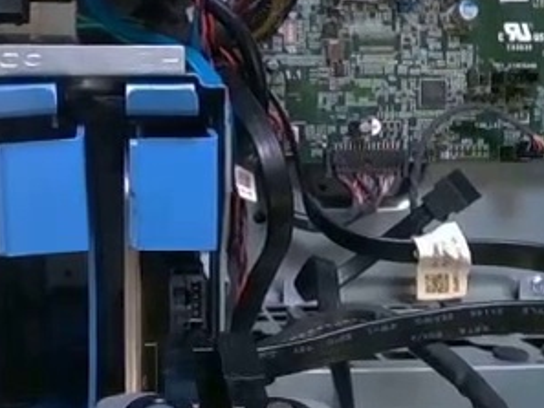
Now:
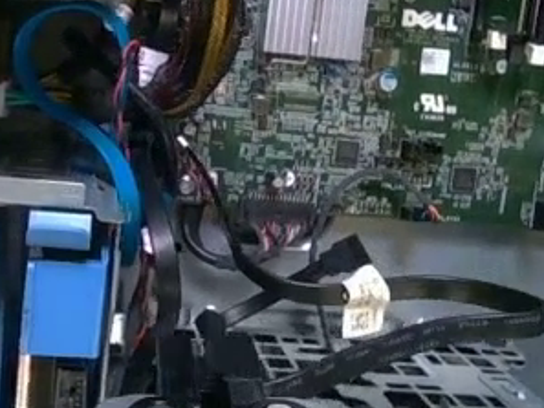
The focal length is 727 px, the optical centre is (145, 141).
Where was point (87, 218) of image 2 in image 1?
[190, 87]
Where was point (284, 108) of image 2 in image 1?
[360, 52]
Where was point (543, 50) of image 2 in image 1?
out of view
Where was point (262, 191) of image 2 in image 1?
[348, 141]
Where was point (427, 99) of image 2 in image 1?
[512, 28]
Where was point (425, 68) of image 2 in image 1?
out of view
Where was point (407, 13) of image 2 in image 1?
out of view
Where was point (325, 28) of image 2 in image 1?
out of view
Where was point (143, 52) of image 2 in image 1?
out of view
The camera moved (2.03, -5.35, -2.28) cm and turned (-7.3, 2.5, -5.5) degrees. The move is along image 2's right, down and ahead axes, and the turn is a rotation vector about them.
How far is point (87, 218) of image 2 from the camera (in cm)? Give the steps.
Same point in image 1: (190, 87)
Lens distortion: small
With the camera's turn undone = (190, 87) rotated by (7.3, -2.5, 5.5) degrees = (168, -4)
Shift in y = -4 - 218 = -222 px
Pixels from centre = -4 - 141 = -145 px
Depth = (focal length × move down - pixels from centre × move ahead) / shift = (727 × (-5.35) - (-145) × (-2.28)) / (-222) = (-3889.45 - 330.6) / (-222) = -4220.05 / (-222) = 19.0 cm
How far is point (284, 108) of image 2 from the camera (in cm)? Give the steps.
Same point in image 1: (360, 52)
Lens distortion: small
With the camera's turn undone = (360, 52) rotated by (7.3, -2.5, 5.5) degrees = (342, -22)
Shift in y = -22 - 108 = -130 px
Pixels from centre = -22 - 141 = -163 px
Depth = (focal length × move down - pixels from centre × move ahead) / shift = (727 × (-5.35) - (-163) × (-2.28)) / (-130) = (-3889.45 - 371.64) / (-130) = -4261.09 / (-130) = 32.8 cm
